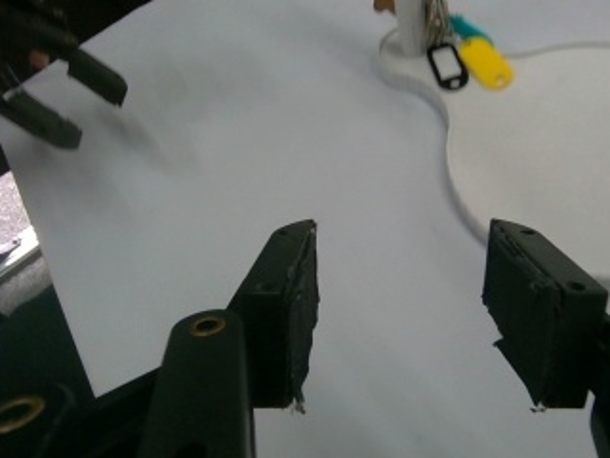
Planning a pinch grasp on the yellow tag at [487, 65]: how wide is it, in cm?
approximately 2.4 centimeters

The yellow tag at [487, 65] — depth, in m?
approximately 0.287 meters

